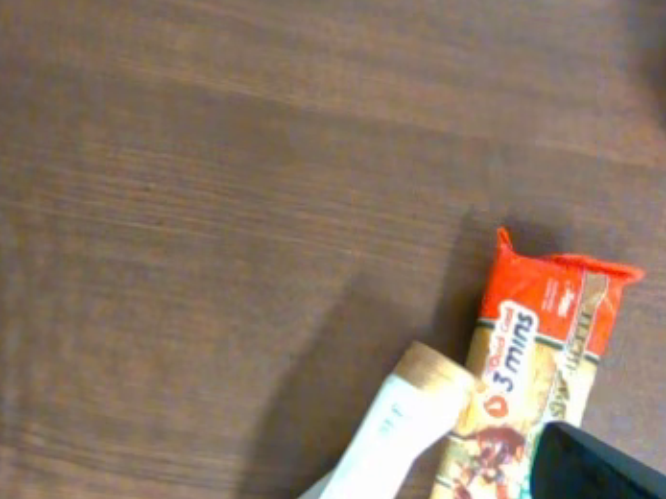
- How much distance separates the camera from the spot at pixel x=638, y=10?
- 522 mm.
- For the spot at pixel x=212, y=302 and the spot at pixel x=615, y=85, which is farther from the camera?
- The spot at pixel x=615, y=85.
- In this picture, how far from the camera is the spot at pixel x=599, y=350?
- 434 mm.
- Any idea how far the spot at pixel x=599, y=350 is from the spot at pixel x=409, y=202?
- 154 mm.
